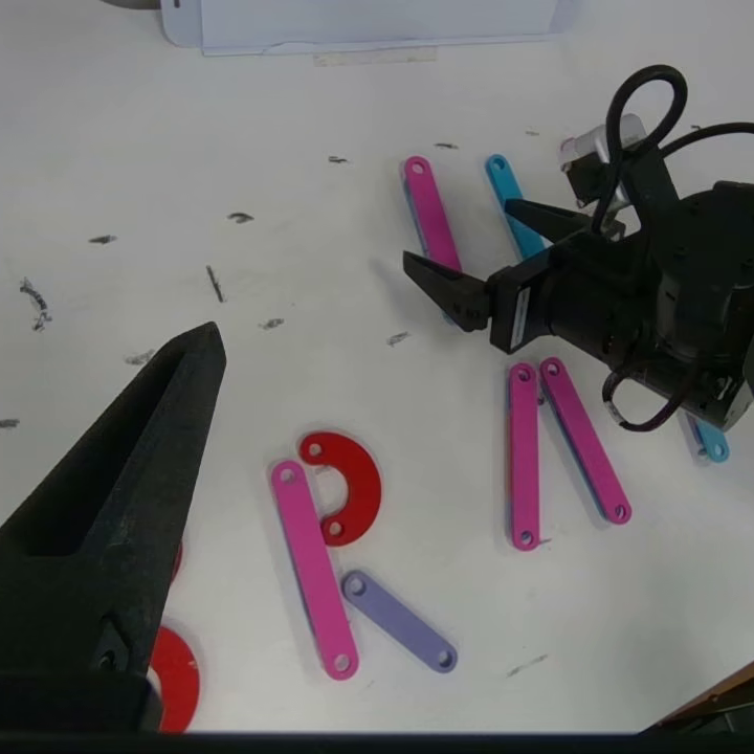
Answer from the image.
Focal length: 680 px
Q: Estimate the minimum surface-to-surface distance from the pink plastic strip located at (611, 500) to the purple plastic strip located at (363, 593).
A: 14.3 cm.
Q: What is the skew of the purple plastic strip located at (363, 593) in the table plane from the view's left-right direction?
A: 38 deg.
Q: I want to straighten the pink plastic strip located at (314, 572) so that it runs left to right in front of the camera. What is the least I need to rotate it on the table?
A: 72 deg.
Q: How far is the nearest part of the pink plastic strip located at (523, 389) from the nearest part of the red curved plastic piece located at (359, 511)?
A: 9.2 cm.
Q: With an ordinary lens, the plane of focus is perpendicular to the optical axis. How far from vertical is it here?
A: 68 deg.
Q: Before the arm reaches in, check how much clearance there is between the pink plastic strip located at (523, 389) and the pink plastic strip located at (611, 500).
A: 0.9 cm.
